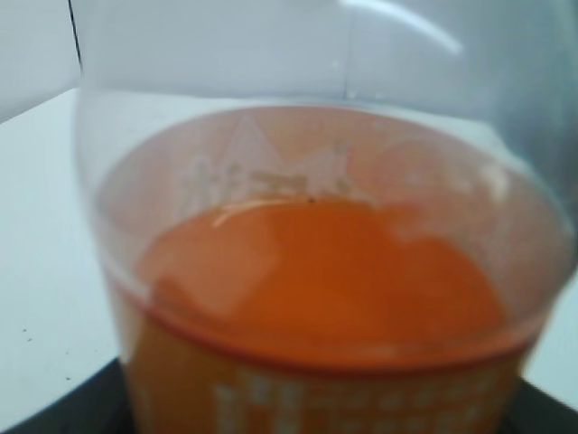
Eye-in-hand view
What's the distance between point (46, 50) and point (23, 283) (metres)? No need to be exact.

The distance is about 0.42 m.

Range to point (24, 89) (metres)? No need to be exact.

0.56 m.

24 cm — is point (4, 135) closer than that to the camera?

nope

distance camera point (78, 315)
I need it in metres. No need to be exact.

It's 0.25 m away.

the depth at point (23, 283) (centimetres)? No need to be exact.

That's 27 cm.

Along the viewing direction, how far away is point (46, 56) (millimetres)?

Approximately 577 mm.

